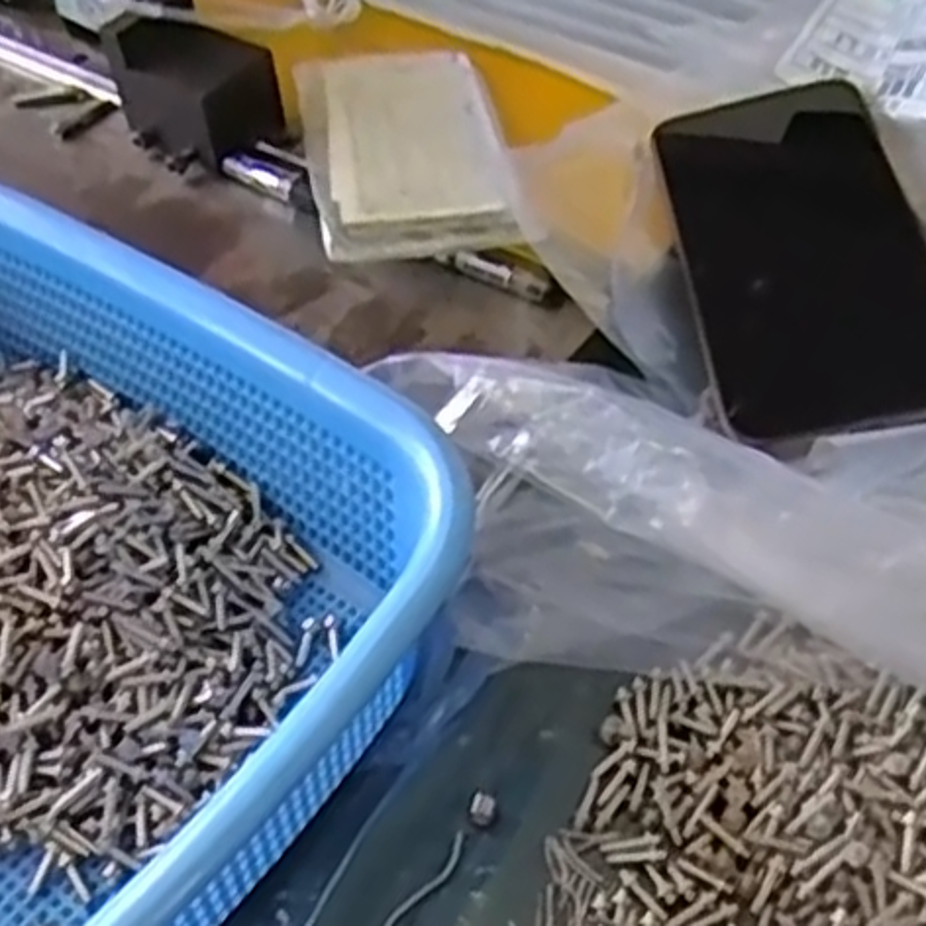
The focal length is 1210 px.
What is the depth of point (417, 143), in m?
0.446
